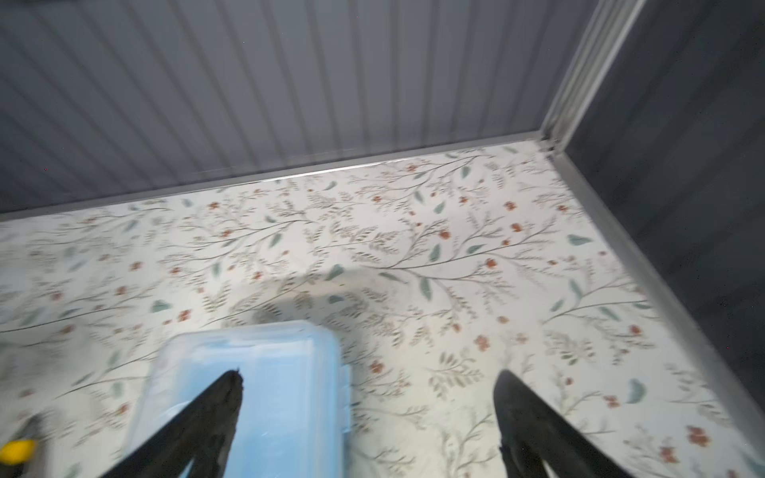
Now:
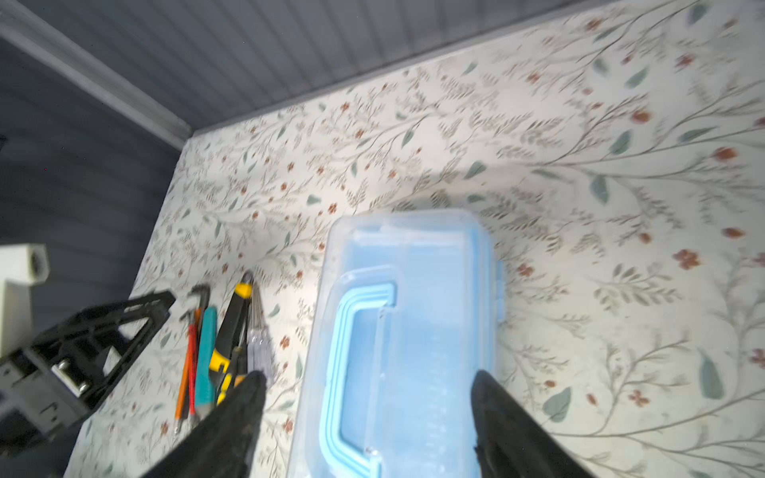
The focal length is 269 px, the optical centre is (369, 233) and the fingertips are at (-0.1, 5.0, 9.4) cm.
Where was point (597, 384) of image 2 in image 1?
[438, 476]
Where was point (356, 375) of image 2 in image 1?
out of view
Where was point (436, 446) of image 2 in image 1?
out of view
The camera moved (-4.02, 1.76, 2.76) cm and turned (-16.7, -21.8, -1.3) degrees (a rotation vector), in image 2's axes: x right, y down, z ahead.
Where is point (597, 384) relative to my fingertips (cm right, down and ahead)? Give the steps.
Same point in image 1: (438, 476)
Lens distortion: small
Without the rotation = (438, 476) rotated by (16.7, 21.8, 1.3) degrees = (532, 389)
Parallax in x = 532 - 597 = -65 px
Pixels from centre = 532 - 369 = 163 px
Depth = (focal length · move right - pixels from centre · move ahead) / parallax = (269 · (-4.02) - 163 · 2.76) / (-65) = (-1081.38 - 449.88) / (-65) = -1531.26 / (-65) = 23.6 cm
Right of the camera ≈ 20.2 cm
Down from the camera ≈ 12.6 cm
From the fingertips = (right, down, depth) - fingertips = (20.2, 12.6, 23.6) - (-0.1, 5.0, 9.4) = (20.3, 7.6, 14.2) cm
Between the fingers? no
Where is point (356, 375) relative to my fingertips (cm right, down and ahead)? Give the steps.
Same point in image 1: out of view, so can't triangulate
Estimated depth ≈ 20.7 cm
Right of the camera ≈ -1.0 cm
Down from the camera ≈ 10.3 cm
From the fingertips = (right, down, depth) - fingertips = (-1.0, 10.3, 20.7) - (-0.1, 5.0, 9.4) = (-0.9, 5.3, 11.3) cm
Between the fingers? no
